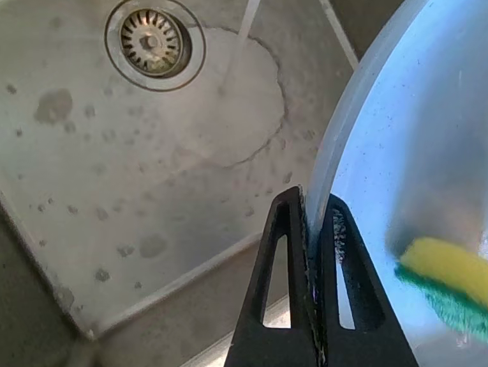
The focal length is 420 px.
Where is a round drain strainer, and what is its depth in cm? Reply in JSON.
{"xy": [155, 39], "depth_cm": 50.5}
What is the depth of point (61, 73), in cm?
46.8
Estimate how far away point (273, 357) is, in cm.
8.0
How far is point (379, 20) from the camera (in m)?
0.536
